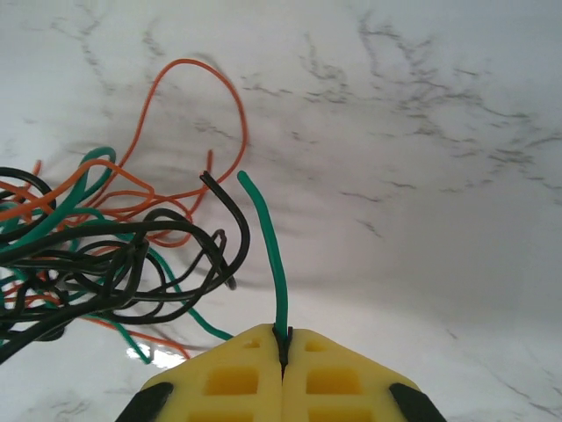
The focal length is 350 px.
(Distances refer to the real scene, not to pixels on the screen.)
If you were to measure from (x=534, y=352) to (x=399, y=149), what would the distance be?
9.2 centimetres

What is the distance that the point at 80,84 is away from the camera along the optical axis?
6.83 inches

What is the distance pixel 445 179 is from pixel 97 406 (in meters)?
0.191

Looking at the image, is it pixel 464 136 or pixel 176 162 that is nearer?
pixel 464 136

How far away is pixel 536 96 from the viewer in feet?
0.426

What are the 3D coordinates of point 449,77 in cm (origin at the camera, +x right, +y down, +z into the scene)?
(6.7, -5.4, 13.7)

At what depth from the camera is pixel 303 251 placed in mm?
148

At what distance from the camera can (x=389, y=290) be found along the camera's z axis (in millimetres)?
140

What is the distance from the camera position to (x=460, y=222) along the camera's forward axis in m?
0.135

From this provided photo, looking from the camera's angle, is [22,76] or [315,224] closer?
[315,224]

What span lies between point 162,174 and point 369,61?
0.342 feet

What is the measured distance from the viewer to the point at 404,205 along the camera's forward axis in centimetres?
13.9

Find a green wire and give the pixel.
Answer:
(274, 255)

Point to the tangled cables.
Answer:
(97, 255)

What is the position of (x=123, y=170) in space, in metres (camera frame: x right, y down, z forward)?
(-0.076, -0.021, 0.166)

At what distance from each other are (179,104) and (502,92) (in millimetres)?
136

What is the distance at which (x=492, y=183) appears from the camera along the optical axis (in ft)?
0.435

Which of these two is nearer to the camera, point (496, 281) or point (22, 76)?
point (496, 281)

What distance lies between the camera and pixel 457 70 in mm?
136
